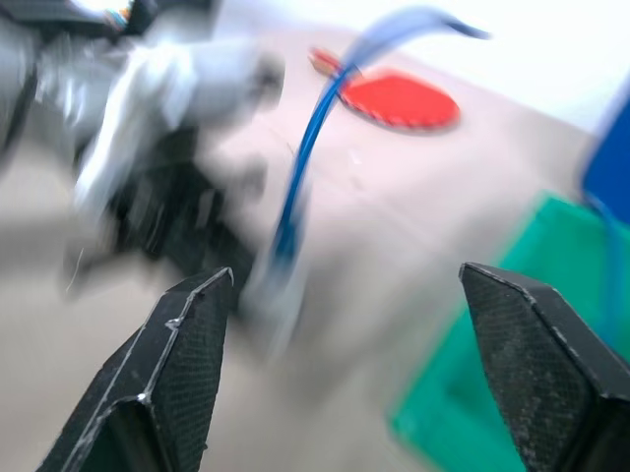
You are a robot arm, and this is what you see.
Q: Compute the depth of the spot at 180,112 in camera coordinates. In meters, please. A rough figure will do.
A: About 0.13 meters.
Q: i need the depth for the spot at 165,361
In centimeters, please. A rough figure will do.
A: Somewhere near 6 centimeters.
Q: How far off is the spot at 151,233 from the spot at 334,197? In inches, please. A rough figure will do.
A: Straight line: 9 inches.
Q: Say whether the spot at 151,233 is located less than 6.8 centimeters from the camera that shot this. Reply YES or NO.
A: NO
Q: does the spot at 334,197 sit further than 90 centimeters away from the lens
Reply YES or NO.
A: NO
